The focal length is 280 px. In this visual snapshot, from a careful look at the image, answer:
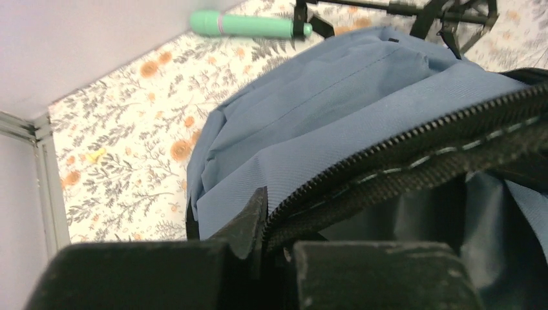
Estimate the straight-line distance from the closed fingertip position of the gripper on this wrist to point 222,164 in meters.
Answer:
0.147

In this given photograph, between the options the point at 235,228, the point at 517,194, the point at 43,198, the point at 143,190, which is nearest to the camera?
the point at 235,228

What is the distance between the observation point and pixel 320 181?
0.350ft

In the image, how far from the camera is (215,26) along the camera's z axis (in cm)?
52.4

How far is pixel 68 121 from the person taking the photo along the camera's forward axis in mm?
566

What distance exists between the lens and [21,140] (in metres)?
0.589

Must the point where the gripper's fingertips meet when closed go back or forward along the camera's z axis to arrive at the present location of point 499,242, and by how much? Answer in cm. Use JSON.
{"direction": "forward", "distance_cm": 7.1}

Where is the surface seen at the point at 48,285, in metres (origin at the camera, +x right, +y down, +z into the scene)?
(-0.026, 0.014, 0.031)

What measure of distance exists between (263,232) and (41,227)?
2.146 feet

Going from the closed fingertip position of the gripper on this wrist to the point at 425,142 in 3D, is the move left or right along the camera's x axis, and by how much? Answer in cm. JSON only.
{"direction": "right", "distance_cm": 5.8}

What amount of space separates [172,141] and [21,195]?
332 mm

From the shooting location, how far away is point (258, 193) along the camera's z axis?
12.9cm

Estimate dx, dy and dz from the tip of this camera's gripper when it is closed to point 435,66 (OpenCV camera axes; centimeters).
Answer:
(14.3, -9.9, 9.2)

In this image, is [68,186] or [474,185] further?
[68,186]

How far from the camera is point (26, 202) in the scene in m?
0.544

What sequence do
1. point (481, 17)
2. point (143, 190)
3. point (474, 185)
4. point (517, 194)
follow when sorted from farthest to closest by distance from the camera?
point (143, 190)
point (481, 17)
point (474, 185)
point (517, 194)

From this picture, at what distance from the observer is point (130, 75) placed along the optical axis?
56.9cm

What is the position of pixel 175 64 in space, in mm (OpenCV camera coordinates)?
(-201, -189, 555)

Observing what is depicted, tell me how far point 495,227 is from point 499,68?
13.18 inches

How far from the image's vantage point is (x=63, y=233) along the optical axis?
0.504 meters

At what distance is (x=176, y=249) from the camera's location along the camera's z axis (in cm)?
3.4

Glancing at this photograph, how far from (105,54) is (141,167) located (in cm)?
24.2

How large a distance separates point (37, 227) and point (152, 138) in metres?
0.299

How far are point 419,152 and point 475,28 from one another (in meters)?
0.454

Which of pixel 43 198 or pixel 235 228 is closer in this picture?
pixel 235 228

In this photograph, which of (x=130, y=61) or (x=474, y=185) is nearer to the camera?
(x=474, y=185)

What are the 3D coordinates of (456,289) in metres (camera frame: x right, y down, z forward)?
(0.020, 0.015, 0.031)
